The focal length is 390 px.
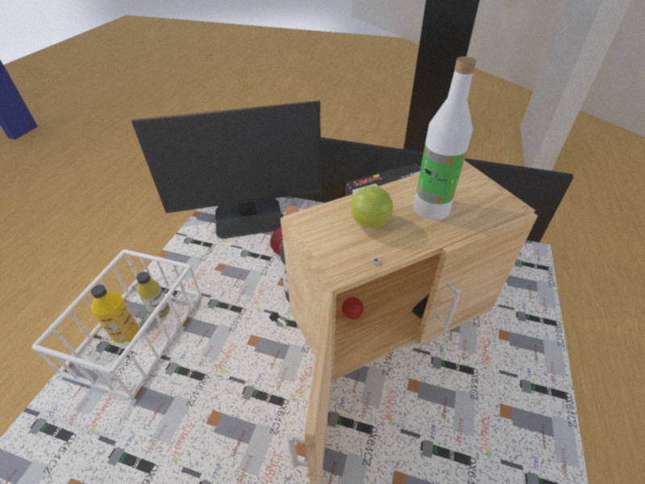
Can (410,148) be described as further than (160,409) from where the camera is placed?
Yes

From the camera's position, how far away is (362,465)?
30.11 inches

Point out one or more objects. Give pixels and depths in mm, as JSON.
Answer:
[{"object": "bottle", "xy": [151, 294], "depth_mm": 956}, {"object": "monitor", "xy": [235, 162], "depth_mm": 1152}]

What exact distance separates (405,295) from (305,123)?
1.847 ft

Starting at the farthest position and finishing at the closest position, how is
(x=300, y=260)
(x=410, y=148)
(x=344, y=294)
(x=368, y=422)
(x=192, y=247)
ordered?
(x=410, y=148) > (x=192, y=247) > (x=344, y=294) > (x=368, y=422) > (x=300, y=260)

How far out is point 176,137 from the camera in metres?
1.063

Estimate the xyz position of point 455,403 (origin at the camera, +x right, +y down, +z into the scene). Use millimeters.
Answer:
(293, 356, 852)

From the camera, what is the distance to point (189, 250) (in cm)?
120.5

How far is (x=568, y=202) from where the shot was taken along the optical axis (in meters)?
2.351

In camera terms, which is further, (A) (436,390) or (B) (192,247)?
(B) (192,247)

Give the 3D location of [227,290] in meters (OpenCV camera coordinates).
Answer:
(-0.266, 0.137, 1.088)

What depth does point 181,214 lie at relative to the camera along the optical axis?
7.544 ft

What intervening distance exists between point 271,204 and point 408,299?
588 mm

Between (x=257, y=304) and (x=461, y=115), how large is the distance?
688 mm

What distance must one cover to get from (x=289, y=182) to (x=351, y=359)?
597 millimetres

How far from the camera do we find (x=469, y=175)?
910 mm

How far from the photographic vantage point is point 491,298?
97.4 centimetres

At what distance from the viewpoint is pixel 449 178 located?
727 millimetres
